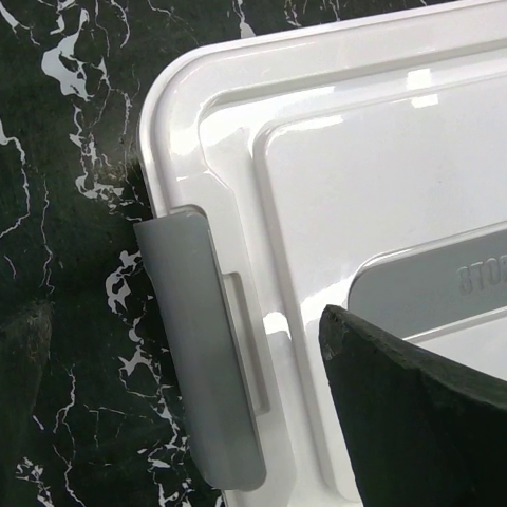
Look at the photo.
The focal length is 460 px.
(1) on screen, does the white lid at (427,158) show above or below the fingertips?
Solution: above
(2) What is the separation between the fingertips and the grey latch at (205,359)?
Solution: approx. 24 millimetres
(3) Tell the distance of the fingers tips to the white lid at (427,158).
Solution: approx. 114 millimetres
